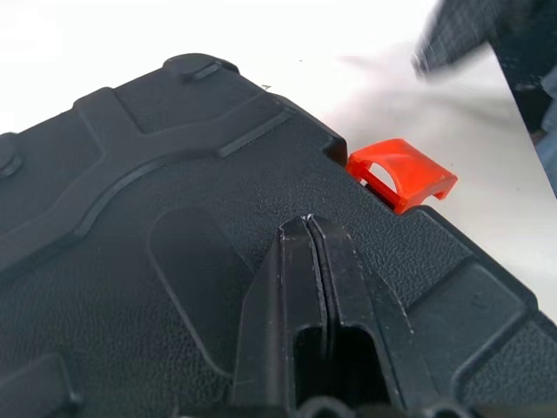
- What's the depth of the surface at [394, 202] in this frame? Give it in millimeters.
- 109 millimetres
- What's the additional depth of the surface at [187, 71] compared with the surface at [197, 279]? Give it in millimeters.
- 64 millimetres
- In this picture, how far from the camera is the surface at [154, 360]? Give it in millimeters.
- 86 millimetres
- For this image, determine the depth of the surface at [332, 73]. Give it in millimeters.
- 234 millimetres
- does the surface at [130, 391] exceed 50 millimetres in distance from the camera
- Yes
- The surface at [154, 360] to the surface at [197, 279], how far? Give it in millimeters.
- 23 millimetres
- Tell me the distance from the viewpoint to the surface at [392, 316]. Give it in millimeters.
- 62 millimetres
